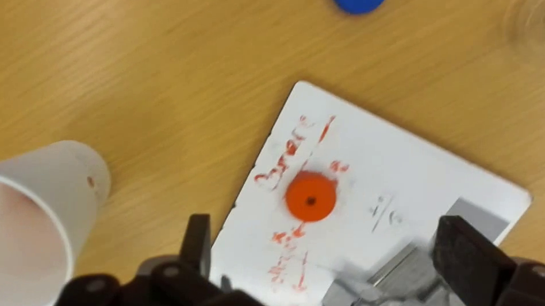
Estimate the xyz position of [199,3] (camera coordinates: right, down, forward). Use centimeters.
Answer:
(-4.9, -10.0, 28.2)

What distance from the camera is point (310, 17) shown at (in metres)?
0.288

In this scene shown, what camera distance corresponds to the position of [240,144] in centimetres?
31.3

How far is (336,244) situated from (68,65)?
0.785 feet

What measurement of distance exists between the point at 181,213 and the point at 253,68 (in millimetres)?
126

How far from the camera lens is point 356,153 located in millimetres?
311

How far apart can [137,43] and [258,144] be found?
111 mm

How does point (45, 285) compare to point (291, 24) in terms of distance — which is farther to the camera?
point (291, 24)

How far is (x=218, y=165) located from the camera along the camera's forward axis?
0.317 meters

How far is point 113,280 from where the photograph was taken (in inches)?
4.21

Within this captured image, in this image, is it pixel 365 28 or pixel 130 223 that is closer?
pixel 365 28

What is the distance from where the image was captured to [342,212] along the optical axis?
1.066ft

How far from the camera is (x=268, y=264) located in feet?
1.104

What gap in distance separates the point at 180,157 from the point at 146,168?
0.092 feet

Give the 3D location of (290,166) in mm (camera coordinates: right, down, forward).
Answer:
(13, 10, 312)

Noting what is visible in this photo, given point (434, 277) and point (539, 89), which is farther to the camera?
point (434, 277)

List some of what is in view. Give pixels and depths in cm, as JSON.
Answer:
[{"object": "white cup", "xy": [14, 216], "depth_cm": 28.1}]

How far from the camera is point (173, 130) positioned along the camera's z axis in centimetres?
30.7
